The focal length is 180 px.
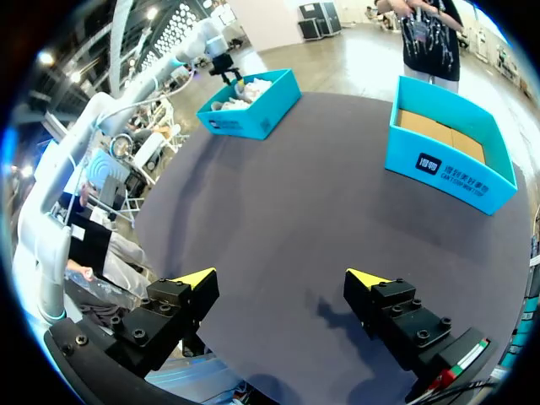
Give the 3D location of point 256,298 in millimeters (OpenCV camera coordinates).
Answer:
(-60, 210, 371)

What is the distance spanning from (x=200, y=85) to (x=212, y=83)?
2.957 ft

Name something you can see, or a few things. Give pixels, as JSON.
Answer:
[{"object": "shoe-filled box", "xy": [249, 105]}]

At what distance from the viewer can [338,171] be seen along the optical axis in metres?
0.44

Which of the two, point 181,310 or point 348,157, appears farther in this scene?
point 348,157

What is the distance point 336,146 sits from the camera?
47.8 centimetres

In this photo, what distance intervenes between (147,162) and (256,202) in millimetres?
3731

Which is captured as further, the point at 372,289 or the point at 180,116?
the point at 180,116

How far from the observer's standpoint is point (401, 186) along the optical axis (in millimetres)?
359

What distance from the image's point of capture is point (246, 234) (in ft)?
1.50

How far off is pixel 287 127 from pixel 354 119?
0.24 m

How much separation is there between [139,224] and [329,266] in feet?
3.05

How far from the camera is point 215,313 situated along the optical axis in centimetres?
38.4

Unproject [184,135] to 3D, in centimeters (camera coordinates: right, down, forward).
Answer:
(-179.7, -132.8, 272.5)

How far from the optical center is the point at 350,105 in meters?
0.54

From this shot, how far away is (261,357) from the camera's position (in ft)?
0.98

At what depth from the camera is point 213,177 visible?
61.0 centimetres

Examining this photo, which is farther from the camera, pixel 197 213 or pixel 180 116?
pixel 180 116
